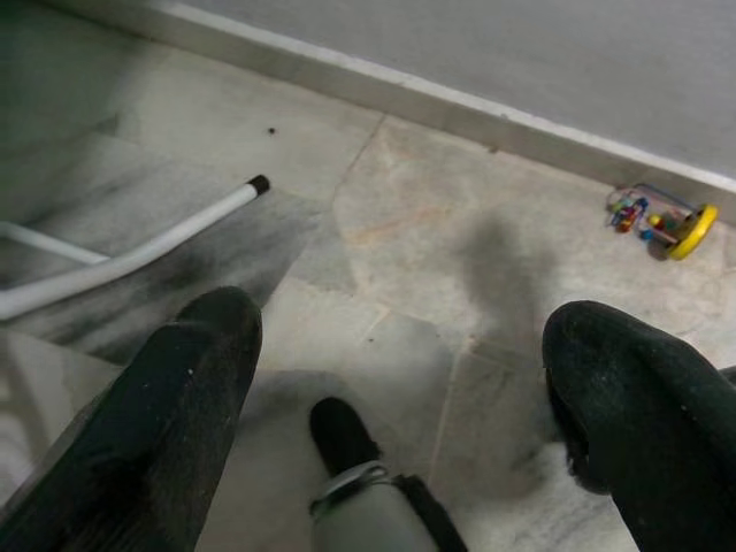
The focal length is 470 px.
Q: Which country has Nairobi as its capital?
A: Kenya
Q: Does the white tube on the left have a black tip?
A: Yes, it does
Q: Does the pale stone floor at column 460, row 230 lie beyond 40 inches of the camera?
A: no
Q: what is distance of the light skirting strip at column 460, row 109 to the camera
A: approx. 26.0 inches
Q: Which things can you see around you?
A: Stone floor, wall, white tubing, colourful beaded item, dark gripper fingers
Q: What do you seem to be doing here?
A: I seem to be moving over the floor near a wall, perhaps to pick up a small colourful item.
